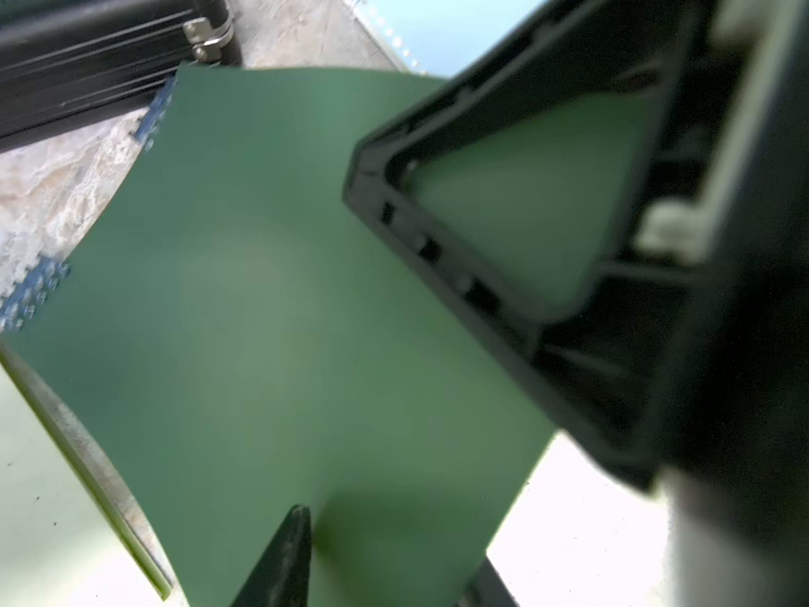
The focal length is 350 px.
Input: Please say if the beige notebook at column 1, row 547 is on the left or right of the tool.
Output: Confirmed: left.
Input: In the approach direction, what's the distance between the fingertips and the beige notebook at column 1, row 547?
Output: Around 52 millimeters forward.
